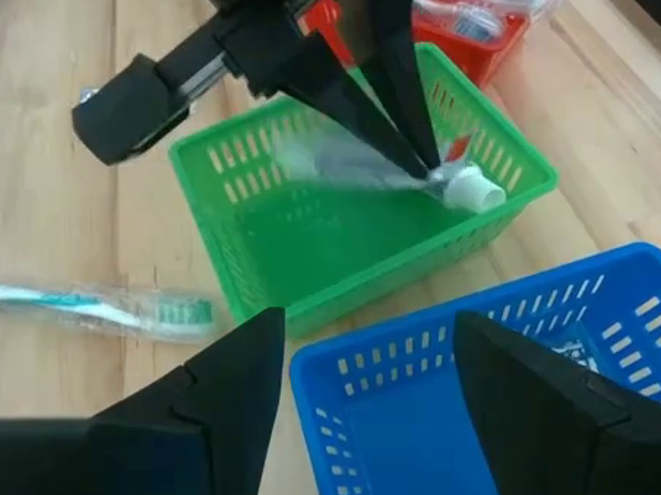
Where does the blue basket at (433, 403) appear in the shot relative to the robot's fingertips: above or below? below
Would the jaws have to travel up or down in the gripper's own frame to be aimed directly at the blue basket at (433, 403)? down
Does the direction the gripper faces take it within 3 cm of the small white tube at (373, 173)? yes
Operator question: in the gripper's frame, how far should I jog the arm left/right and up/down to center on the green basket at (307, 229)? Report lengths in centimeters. left: 2.6 cm, down: 3.1 cm
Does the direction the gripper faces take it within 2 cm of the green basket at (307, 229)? no
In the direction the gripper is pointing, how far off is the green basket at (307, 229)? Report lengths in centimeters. 15.8 cm
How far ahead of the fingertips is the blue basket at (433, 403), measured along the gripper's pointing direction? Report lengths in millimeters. 80 mm
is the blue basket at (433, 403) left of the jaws no
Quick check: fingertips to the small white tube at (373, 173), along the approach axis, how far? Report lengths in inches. 4.6 in
